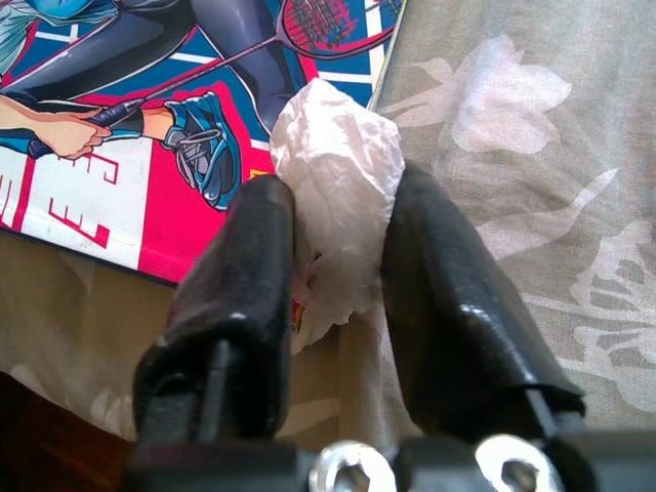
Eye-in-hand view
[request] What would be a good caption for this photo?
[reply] A robot gripper picks up a bit of crumpled litter beside a colourful sports comic cover.
[request] distance from camera to the crumpled white tissue at pixel (339, 175)? [millimeters] Number only.
[reply] 79
[request] distance camera pixel (107, 231)
[millimeters] Number only.
[reply] 125
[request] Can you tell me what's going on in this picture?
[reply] Two black gripper fingers are on either side of a crumpled white tissue or thin plastic wad, above a floral cloth and a colourful illustration of someone with a racket.
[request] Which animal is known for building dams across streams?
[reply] The beaver
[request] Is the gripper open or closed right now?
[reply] Partly closed, around something
[request] distance camera pixel (268, 92)
[millimeters] Number only.
[reply] 124
